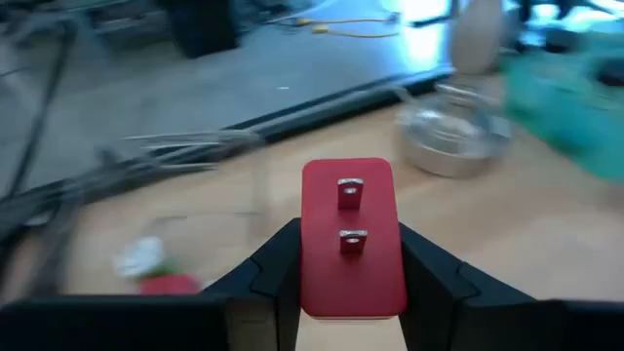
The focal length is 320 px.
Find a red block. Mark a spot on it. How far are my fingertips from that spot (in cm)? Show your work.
Where the fingertips would meet: at (344, 233), depth: about 11.0 cm
Red block: at (351, 234), depth: about 7.8 cm
Forward = object depth - fingertip depth = 7.8 - 11.0 = -3.2 cm
Right of the fingertips: about -0.1 cm
Down from the fingertips: about -0.5 cm
Straight-line distance = sqrt(forward^2 + right^2 + down^2) = sqrt((-3.2)^2 + (-0.1)^2 + (-0.5)^2) = 3.2 cm
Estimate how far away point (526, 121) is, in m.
0.41
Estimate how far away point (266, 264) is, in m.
0.07
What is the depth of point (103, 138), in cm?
190.6
